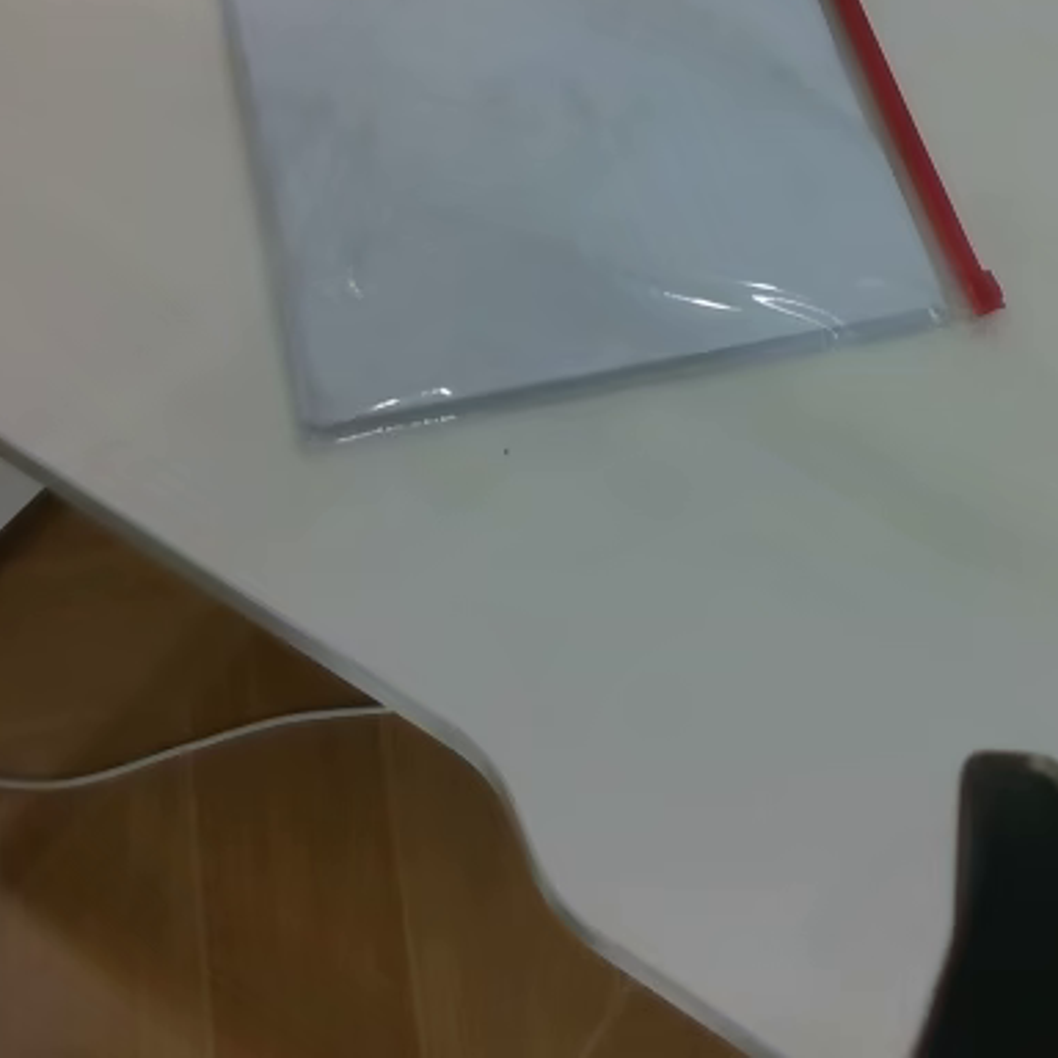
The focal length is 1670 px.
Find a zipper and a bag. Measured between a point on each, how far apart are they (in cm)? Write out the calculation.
Zipper: at (872, 61), depth ≈ 63.1 cm
Bag: at (557, 64), depth ≈ 61.6 cm
Gap across the image ≈ 11.7 cm
Depth gap = 63.1 - 61.6 = 1.5 cm
Distance = √(gap across the image² + depth gap²) = √(11.7² + 1.5²) = 11.8 cm
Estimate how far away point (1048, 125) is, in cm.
62.6
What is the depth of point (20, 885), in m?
1.180
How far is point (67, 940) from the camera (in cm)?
116.3
